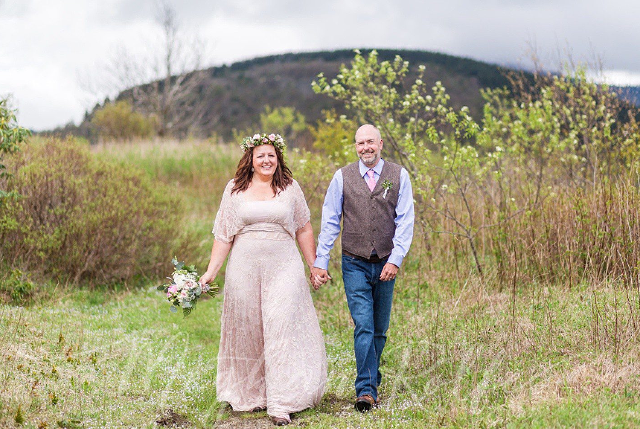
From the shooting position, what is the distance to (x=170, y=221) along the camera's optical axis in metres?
11.2

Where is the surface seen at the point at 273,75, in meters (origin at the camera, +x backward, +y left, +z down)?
(-64.86, 4.71, -14.08)

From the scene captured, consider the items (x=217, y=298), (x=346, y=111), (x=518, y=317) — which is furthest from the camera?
(x=346, y=111)

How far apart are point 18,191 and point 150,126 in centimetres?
2075

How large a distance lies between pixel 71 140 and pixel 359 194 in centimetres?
742

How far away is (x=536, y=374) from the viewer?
5.15 m

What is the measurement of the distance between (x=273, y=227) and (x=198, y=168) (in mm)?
13689

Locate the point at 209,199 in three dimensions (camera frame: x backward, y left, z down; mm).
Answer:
(-16439, 2849, -391)

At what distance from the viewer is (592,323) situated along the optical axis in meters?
5.65

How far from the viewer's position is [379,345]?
5.41 m

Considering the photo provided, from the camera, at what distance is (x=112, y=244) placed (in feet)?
33.6

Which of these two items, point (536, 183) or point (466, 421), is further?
point (536, 183)

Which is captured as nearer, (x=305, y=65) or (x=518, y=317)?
(x=518, y=317)

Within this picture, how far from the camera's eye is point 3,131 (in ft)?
25.5

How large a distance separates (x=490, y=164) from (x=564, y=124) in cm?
466

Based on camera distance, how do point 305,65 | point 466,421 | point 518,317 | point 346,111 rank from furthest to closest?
point 305,65
point 346,111
point 518,317
point 466,421

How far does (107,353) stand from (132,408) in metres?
1.64

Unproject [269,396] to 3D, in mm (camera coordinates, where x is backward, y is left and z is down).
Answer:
(-5093, 403, 1454)

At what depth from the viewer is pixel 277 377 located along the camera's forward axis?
5081 mm

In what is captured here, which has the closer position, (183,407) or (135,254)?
(183,407)

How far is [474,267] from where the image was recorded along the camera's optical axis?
8.44 metres

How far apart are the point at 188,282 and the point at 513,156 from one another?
305 inches

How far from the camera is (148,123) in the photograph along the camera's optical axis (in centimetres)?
2966
